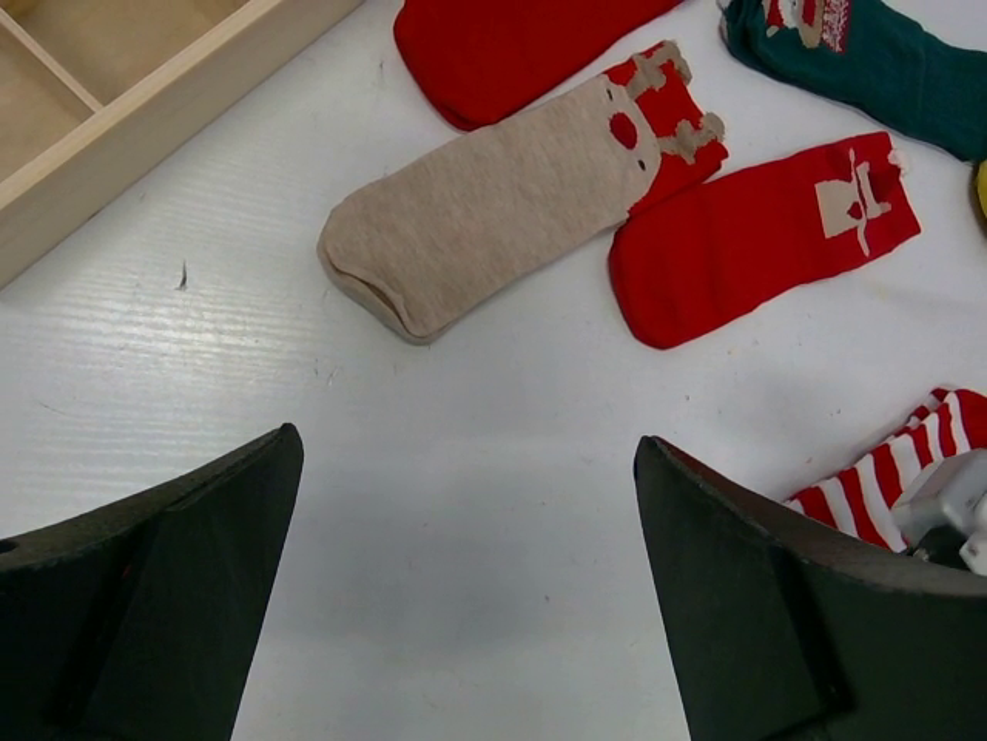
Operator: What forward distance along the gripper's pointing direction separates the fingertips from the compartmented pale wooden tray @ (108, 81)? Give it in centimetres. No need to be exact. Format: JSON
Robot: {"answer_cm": 18}
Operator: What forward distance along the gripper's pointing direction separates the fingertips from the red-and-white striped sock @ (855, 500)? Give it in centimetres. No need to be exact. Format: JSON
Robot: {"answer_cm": 11}
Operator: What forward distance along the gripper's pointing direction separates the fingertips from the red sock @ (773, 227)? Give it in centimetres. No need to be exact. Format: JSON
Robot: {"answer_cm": 22}
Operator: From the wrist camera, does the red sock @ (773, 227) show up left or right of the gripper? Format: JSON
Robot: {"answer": "right"}
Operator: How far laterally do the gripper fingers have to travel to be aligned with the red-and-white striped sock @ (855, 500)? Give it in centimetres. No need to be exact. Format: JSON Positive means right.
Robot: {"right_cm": 24}
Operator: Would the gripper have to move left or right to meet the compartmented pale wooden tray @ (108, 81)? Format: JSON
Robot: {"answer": "left"}
